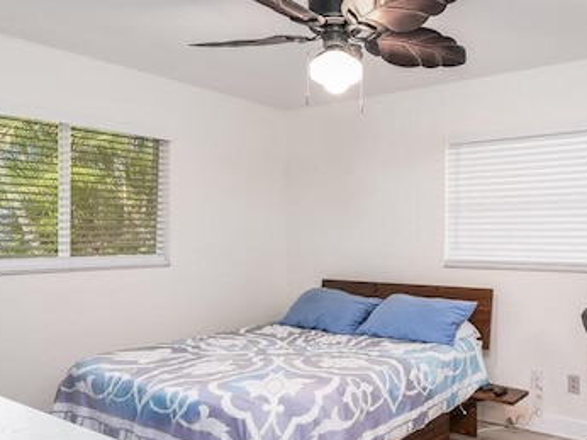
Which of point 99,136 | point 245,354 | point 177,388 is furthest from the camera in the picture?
point 99,136

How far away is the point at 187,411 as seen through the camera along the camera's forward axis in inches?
92.0

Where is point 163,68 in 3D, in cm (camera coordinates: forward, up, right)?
(388, 98, -82)

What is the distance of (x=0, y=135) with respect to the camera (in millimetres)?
3437

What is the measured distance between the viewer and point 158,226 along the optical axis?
13.5ft

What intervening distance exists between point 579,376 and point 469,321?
771 millimetres

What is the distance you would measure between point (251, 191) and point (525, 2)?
2695 millimetres

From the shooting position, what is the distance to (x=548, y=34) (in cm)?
291

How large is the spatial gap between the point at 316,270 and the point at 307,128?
47.8 inches

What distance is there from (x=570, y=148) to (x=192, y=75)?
257 centimetres

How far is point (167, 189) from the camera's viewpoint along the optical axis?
4.11 meters

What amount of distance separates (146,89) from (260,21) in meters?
1.34

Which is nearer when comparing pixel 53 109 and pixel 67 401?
pixel 67 401

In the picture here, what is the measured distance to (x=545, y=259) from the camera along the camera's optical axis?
3463mm

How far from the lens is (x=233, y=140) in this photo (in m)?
4.55

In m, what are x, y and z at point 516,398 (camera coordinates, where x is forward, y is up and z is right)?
(3.25, -1.11, 1.38)

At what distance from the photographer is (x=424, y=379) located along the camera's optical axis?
9.52 feet

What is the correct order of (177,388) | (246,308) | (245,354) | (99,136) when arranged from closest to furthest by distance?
(177,388)
(245,354)
(99,136)
(246,308)

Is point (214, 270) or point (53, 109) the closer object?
point (53, 109)

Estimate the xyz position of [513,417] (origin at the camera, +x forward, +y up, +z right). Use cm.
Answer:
(353, -133, 148)

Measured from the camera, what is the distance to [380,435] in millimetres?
2550

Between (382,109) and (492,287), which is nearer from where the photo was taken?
(492,287)

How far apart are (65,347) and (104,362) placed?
0.76 metres
